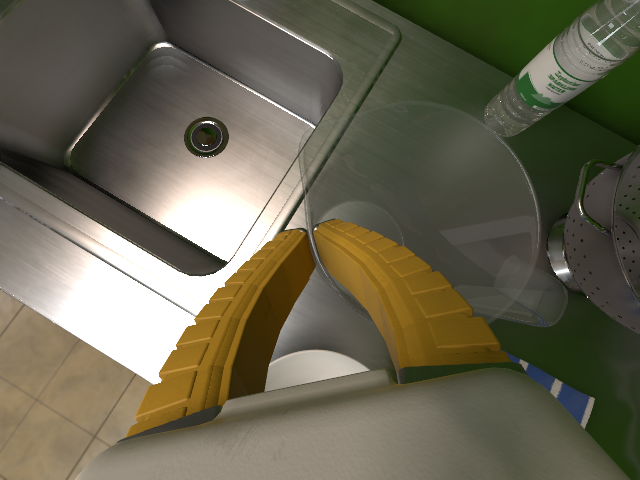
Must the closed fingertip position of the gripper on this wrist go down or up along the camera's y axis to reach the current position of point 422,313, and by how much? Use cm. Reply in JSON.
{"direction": "down", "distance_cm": 1.8}

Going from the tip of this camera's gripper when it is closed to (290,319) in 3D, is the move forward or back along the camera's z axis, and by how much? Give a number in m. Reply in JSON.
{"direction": "forward", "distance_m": 0.156}

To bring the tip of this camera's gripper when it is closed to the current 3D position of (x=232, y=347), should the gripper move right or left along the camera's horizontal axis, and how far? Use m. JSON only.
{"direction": "left", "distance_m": 0.024}

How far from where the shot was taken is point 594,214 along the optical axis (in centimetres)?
25.5

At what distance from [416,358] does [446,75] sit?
1.497 feet

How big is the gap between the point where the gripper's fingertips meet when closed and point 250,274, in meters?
0.06

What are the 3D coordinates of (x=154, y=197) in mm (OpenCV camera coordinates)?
(-330, -85, 509)

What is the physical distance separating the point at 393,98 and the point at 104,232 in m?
0.43

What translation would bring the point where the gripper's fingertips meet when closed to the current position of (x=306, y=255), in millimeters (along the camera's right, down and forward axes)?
(-4, 6, -14)

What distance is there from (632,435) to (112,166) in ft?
3.03

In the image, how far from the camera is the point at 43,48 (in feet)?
1.35

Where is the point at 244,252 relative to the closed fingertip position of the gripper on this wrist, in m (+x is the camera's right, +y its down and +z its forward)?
(-0.094, 0.013, 0.163)

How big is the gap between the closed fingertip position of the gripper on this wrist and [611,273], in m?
0.29

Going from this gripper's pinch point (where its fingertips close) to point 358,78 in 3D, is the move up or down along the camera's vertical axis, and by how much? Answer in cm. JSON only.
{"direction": "up", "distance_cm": 24.0}

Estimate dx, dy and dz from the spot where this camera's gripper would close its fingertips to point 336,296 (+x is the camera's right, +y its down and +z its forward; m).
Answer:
(0.025, 0.070, 0.163)

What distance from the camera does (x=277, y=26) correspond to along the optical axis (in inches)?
15.07

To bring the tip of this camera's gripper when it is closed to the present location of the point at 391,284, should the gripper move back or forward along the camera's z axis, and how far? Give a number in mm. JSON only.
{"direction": "back", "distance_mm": 79}

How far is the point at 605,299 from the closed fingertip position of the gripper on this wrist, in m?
0.31

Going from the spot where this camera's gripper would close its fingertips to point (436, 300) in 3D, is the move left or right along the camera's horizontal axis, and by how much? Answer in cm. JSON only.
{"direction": "right", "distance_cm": 3.8}

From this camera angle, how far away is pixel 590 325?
341 millimetres
